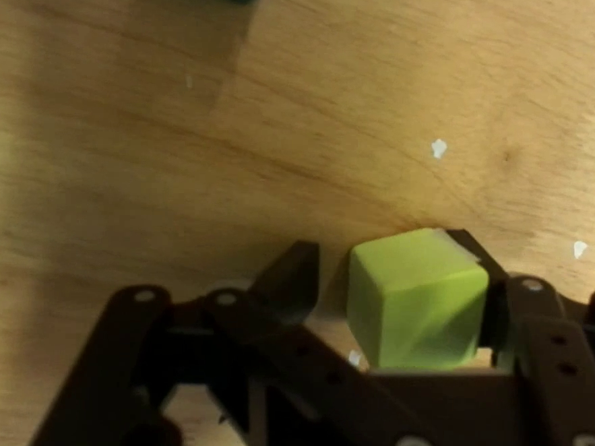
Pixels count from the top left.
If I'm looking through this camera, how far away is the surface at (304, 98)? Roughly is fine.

approx. 6 inches

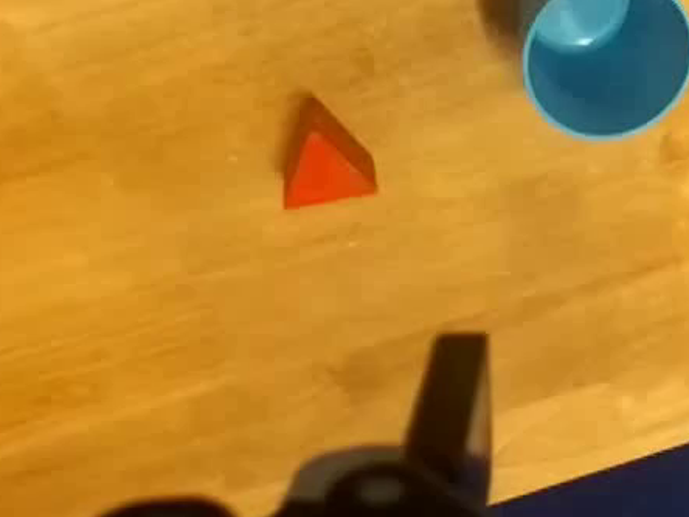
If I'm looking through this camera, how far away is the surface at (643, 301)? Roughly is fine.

approx. 25 inches

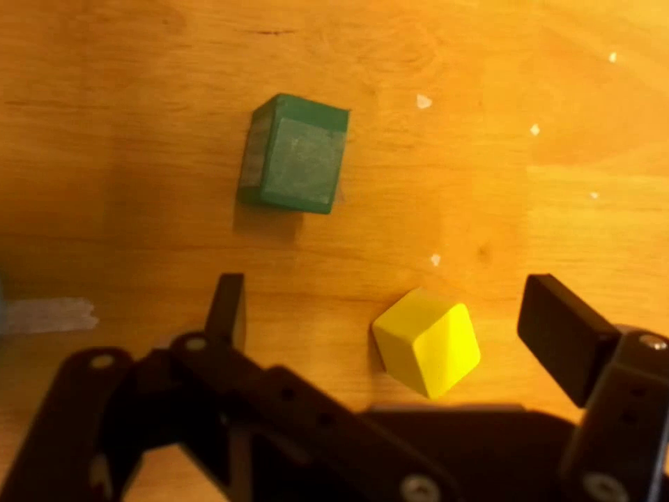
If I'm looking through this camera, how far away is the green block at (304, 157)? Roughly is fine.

approx. 8 inches

